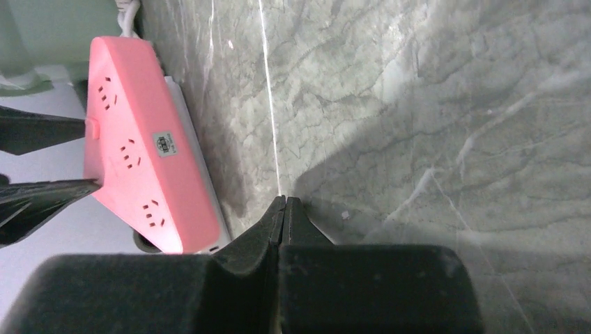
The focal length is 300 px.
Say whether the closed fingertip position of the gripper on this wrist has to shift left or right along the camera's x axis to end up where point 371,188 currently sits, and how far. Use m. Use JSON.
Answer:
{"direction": "right", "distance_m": 0.031}

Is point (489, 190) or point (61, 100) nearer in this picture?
point (489, 190)

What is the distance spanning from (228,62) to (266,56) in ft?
0.135

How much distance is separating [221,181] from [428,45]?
0.183m

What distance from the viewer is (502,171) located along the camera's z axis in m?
0.074

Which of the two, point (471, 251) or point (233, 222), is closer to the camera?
point (471, 251)

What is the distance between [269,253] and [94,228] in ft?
2.496

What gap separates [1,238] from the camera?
0.223 meters

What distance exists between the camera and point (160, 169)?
0.185m

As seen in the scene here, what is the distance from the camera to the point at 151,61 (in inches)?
7.59

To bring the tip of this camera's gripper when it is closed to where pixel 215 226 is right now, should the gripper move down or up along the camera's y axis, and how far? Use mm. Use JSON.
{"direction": "down", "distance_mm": 21}

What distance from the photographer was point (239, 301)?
5.0 cm

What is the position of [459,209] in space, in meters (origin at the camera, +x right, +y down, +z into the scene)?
(0.045, 0.013, 0.086)

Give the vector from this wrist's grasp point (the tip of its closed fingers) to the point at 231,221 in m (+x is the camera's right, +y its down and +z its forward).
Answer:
(-0.049, 0.025, 0.089)

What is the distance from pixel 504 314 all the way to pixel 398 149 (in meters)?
0.055

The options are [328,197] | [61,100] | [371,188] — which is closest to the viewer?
[371,188]

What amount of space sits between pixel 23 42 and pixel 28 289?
296mm

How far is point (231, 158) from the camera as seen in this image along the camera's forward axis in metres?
0.205

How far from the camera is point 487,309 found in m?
0.087

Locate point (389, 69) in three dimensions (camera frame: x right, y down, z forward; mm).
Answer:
(27, -29, 91)

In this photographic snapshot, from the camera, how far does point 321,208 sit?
13.9 centimetres

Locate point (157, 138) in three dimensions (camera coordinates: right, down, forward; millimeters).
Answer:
(-89, -17, 187)

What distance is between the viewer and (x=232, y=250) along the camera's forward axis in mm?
81

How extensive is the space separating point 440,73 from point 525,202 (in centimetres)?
3.8

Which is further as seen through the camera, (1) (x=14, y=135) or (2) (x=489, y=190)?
(1) (x=14, y=135)

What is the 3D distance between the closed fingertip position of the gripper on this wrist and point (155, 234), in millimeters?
109

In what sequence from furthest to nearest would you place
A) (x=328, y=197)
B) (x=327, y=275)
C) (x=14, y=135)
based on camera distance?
(x=14, y=135), (x=328, y=197), (x=327, y=275)
